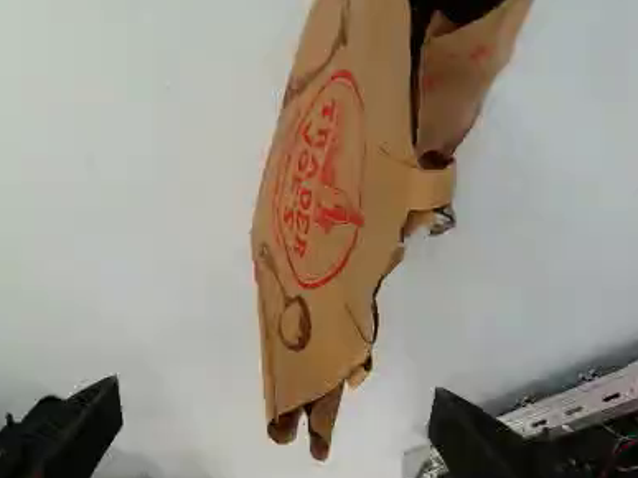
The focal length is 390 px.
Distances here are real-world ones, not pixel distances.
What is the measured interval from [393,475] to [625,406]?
1.530ft

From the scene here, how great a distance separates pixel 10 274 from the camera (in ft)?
2.27

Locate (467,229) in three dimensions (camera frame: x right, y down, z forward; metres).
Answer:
(0.193, -0.009, 0.557)

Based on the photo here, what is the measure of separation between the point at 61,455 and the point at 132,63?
20.14 inches

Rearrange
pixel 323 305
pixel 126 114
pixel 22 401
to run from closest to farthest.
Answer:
pixel 323 305 < pixel 126 114 < pixel 22 401

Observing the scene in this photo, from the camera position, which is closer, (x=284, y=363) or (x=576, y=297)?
(x=284, y=363)

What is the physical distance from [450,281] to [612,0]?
335mm

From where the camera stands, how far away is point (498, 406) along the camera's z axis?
0.69 m

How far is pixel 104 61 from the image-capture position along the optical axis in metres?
0.51

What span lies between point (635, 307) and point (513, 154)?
0.29 m

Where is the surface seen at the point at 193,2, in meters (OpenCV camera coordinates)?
(-0.143, -0.262, 0.474)

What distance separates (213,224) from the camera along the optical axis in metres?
0.60

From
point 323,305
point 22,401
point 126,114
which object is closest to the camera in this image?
point 323,305

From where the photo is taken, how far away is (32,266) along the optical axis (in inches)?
26.59

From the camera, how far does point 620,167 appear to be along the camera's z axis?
50.4 centimetres

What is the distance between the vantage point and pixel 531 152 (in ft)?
1.67

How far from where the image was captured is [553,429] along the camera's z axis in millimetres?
586

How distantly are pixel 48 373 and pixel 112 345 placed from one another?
240 mm

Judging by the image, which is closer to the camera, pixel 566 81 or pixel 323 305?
pixel 323 305

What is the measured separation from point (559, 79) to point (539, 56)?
3.3cm

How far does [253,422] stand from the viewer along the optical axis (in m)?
0.80

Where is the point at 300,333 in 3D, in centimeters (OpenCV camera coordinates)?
(-1.6, 7.8, 32.0)

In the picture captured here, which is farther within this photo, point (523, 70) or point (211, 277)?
point (211, 277)
